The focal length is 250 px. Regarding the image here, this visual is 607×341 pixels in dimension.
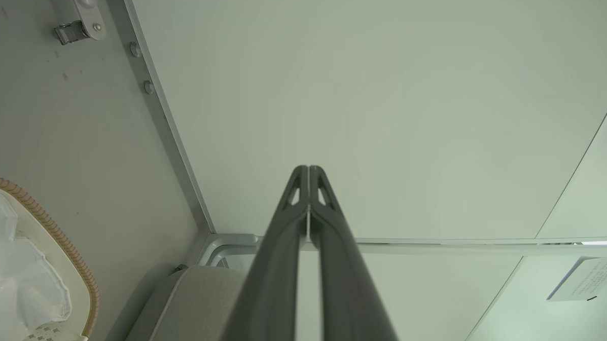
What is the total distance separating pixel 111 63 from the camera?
0.557m

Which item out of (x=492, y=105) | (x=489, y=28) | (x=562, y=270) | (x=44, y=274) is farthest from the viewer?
(x=562, y=270)

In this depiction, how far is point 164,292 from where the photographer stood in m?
0.669

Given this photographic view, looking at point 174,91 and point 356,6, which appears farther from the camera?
point 174,91

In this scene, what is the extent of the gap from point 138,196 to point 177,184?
0.560 ft

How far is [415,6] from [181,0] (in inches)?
19.36

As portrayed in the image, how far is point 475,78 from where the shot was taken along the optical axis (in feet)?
1.759

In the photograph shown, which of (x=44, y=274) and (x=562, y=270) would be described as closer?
(x=44, y=274)

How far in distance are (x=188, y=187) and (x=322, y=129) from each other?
54.4 cm

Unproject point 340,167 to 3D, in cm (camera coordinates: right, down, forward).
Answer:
(10.6, -0.8, 71.7)

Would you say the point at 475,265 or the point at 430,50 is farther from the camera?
the point at 475,265

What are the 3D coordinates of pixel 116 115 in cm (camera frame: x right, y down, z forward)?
(-45.1, -13.2, 57.7)

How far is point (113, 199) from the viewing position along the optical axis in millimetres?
574

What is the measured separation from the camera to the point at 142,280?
0.663 meters

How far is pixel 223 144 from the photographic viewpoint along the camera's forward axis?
706 mm

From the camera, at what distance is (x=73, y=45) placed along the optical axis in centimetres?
46.2

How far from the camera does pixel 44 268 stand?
0.333 meters

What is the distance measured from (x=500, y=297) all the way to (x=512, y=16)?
1.026 metres

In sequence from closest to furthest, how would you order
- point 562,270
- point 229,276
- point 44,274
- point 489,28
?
point 44,274 → point 489,28 → point 229,276 → point 562,270

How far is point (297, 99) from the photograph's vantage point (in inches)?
24.13

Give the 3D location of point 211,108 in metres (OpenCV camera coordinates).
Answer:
(-0.244, -0.166, 0.646)

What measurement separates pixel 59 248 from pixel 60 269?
4.4 cm

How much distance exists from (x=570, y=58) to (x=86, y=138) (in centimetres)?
104.0
